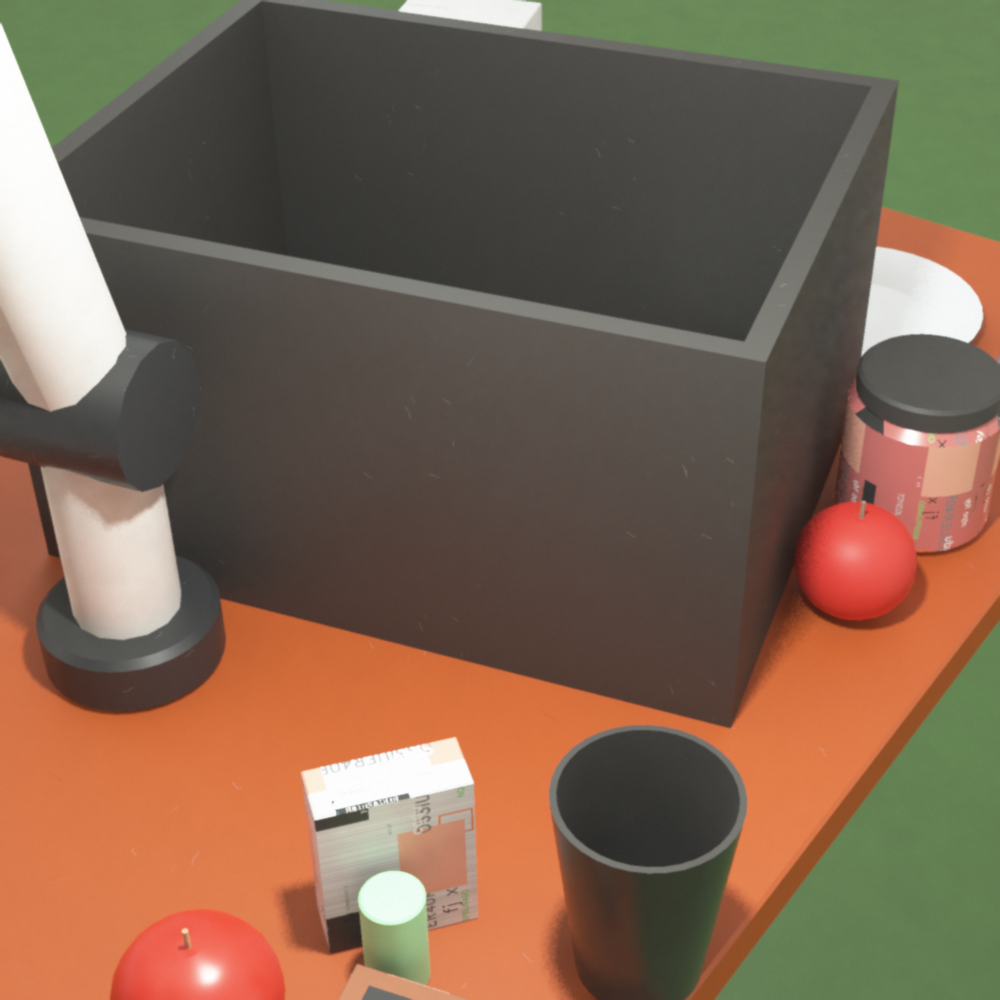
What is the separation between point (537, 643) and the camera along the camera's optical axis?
88.7 cm

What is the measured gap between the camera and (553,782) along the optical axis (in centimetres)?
70.3

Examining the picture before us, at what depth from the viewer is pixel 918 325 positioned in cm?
116.0

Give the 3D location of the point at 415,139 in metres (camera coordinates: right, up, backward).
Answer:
(-0.053, 0.224, -1.079)

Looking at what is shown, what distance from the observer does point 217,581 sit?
94.9 cm

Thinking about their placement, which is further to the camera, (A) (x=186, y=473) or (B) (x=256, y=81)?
(B) (x=256, y=81)

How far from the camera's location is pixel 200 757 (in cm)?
86.2

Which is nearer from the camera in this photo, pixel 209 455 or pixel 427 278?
pixel 209 455

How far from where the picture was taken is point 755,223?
1.03 meters

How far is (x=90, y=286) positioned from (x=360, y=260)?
41.1cm

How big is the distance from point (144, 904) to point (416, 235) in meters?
0.50

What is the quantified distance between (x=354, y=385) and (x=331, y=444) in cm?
4.2

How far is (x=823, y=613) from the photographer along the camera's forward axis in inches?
36.99

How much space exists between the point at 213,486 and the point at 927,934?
3.855ft

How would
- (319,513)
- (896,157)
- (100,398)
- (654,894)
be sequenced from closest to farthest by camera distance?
(654,894)
(100,398)
(319,513)
(896,157)

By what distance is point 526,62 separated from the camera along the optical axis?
1020 millimetres

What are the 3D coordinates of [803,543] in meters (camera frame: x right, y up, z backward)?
(0.161, -0.023, -0.919)
